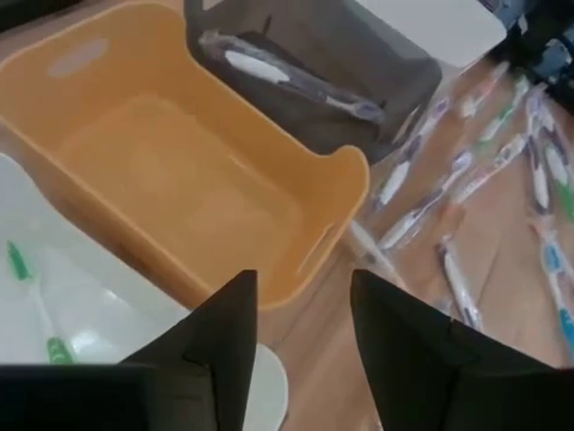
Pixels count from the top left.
depth to the spot at (x=163, y=313) - 8.7 in
Euclidean distance the spot at (x=355, y=132) to the spot at (x=163, y=313) - 10.1 in
camera range to the spot at (x=61, y=323) - 8.7 in
the spot at (x=122, y=172)/the spot at (x=488, y=348) closer to camera - The spot at (x=488, y=348)
camera-to-spot at (x=556, y=66) distance - 21.2 in
Distance (the spot at (x=425, y=213), the spot at (x=61, y=323)) - 12.1 in
depth to the spot at (x=355, y=132) - 15.2 in
direct distance the spot at (x=488, y=348)–the spot at (x=556, y=66) - 24.5 in
